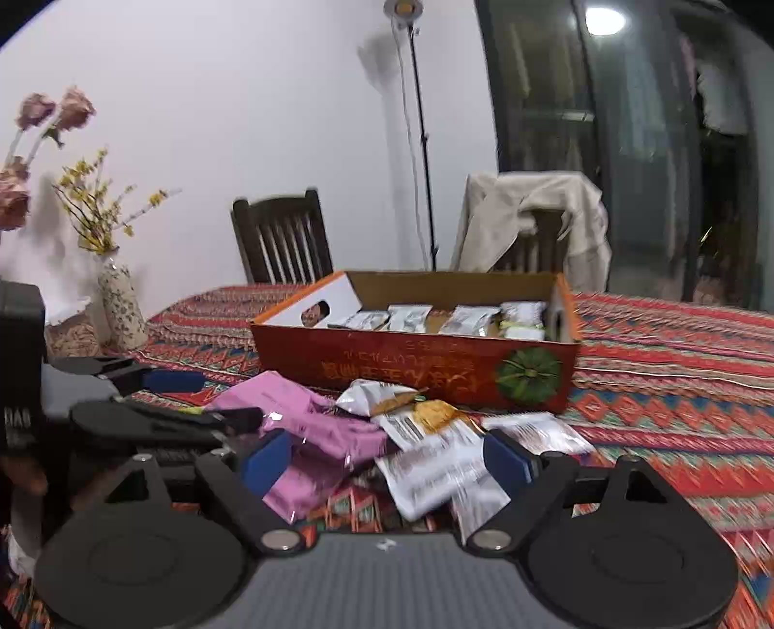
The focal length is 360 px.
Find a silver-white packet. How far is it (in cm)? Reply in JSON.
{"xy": [407, 317], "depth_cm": 48.5}
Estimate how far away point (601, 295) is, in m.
0.554
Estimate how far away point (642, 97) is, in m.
1.411
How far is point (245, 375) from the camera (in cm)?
42.0
